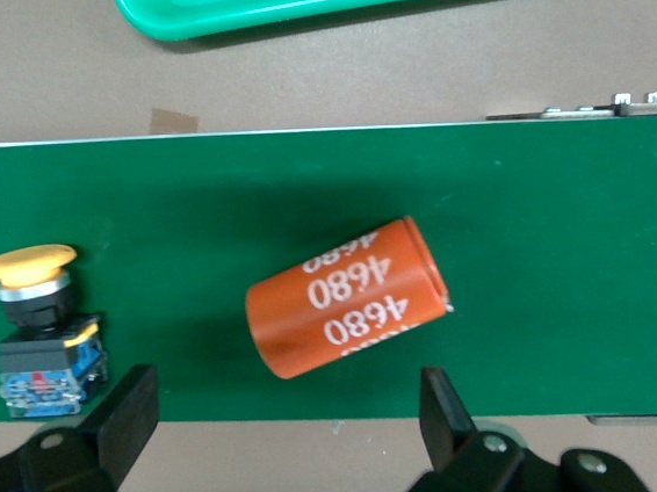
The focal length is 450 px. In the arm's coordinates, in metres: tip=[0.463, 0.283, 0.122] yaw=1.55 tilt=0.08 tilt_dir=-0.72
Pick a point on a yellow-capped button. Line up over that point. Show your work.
Yellow-capped button: pixel (29, 266)
Going straight down, the gripper lands at: (298, 352)
Gap right in the picture ≈ -0.121 m
Gap up in the picture ≈ 0.031 m
Picture right, in the arm's axes = (cos(yaw), sin(yaw)) = (cos(1.55), sin(1.55)) = (0.021, 1.000)
Picture up, in the arm's axes = (-sin(yaw), cos(yaw)) = (-1.000, 0.021)
Move = gap right × picture right + gap up × picture up = -0.121 × (0.021, 1.000) + 0.031 × (-1.000, 0.021) = (-0.034, -0.120) m
Goal = tip + move = (0.463, 0.283) + (-0.034, -0.120) = (0.429, 0.163) m
Length of the move = √((-0.034)² + (-0.120)²) = 0.125 m
Lined up already (within 0.02 m)? 0.125 ≥ 0.02, so no
